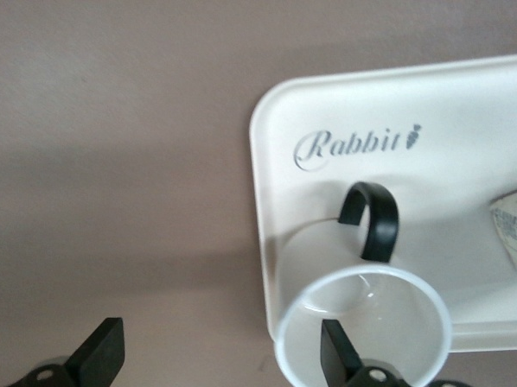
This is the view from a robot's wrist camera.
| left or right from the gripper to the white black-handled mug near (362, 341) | Right. |
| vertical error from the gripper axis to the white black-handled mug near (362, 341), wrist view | Down 39 millimetres. |
